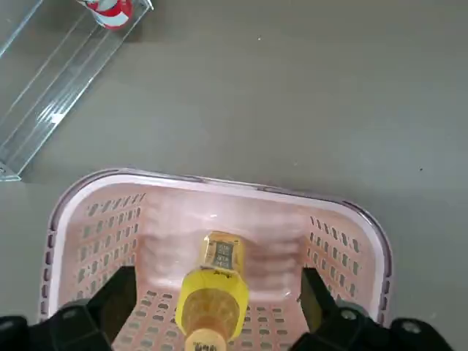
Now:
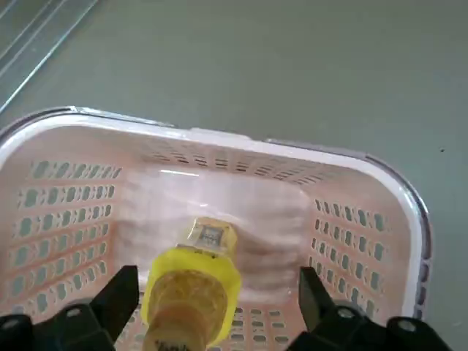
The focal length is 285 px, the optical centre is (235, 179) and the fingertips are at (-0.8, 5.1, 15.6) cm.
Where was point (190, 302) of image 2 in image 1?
[214, 314]
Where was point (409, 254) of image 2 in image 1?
[375, 273]
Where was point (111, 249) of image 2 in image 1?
[139, 259]
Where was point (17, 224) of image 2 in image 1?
[79, 252]
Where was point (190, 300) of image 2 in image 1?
[213, 312]
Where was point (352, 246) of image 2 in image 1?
[337, 260]
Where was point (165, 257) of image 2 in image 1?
[193, 277]
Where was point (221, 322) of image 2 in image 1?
[235, 325]
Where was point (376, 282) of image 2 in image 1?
[353, 292]
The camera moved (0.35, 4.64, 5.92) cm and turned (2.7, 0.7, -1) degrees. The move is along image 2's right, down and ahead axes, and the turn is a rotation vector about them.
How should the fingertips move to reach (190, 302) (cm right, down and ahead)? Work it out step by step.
Same point in image 1: (214, 314)
Lens distortion: small
Without the rotation = (214, 314) rotated by (-2.7, -0.7, 1) degrees = (207, 331)
Shift in y = 331 − 302 = 29 px
Pixels from centre = 331 − 179 = 152 px
Depth = (focal length × move down − pixels from centre × move ahead) ÷ shift = (285 × 4.64 − 152 × 5.92) ÷ 29 = (1322.4 − 899.84) ÷ 29 = 422.56 ÷ 29 = 14.6 cm
Right of the camera = (x − centre x) × depth ÷ focal length = (190 − 235) × 14.6 ÷ 285 = -2.3 cm
Down from the camera = (y − centre y) × depth ÷ focal length = (302 − 179) × 14.6 ÷ 285 = 6.3 cm
From the fingertips = (right, down, depth) − fingertips = (-2.3, 6.3, 14.6) − (-0.8, 5.1, 15.6) = (-1.5, 1.2, -1.0) cm
Between the fingers? maybe
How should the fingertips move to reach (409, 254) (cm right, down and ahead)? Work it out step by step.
Same point in image 1: (375, 273)
Lens distortion: small
Without the rotation = (375, 273) rotated by (-2.7, -0.7, 1) degrees = (371, 290)
Shift in x = 371 − 409 = -38 px
Pixels from centre = 371 − 235 = 136 px
Depth = (focal length × move right − pixels from centre × move ahead) ÷ shift = (285 × 0.35 − 136 × 5.92) ÷ (-38) = (99.75 − 805.12) ÷ (-38) = -705.37 ÷ (-38) = 18.6 cm
Right of the camera ≈ 11.5 cm
Down from the camera ≈ 5.0 cm
From the fingertips = (right, down, depth) − fingertips = (11.5, 5.0, 18.6) − (-0.8, 5.1, 15.6) = (12.3, -0.1, 3.0) cm
Between the fingers? no
